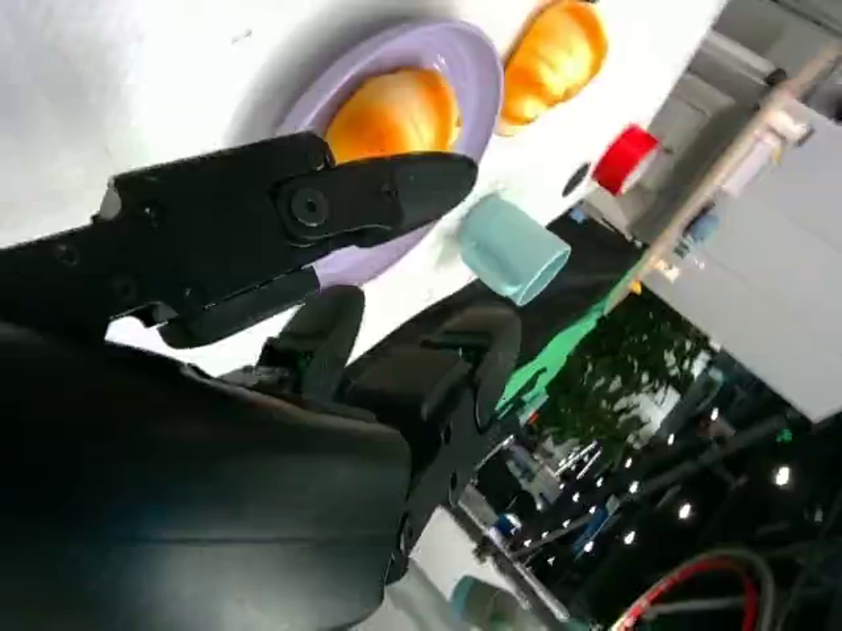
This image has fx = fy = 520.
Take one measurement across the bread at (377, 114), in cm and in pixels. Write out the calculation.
Actual size ≈ 7.0 cm
Edges: (331, 119), (456, 106)
Size in pixels = √((456 − 331)² + (119 − 106)²) = 126 px
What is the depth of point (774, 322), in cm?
234.4
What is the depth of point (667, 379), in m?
4.101
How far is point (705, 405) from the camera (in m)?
4.393
